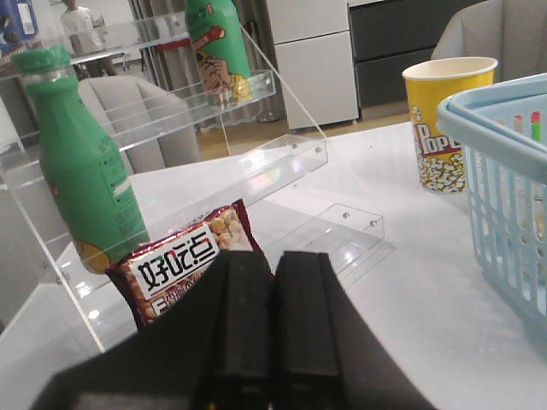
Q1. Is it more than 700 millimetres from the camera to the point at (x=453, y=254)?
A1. no

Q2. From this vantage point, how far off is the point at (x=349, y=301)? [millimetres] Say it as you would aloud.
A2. ninety-two millimetres

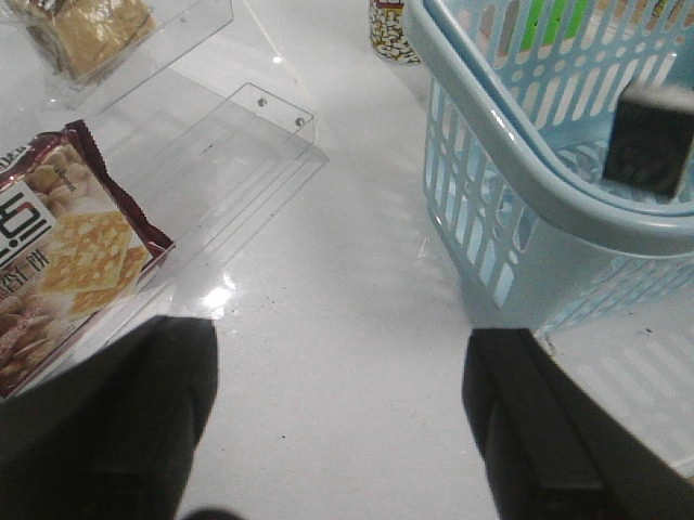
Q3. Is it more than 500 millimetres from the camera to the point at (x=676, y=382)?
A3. no

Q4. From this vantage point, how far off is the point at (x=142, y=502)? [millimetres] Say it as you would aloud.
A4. seventy-three millimetres

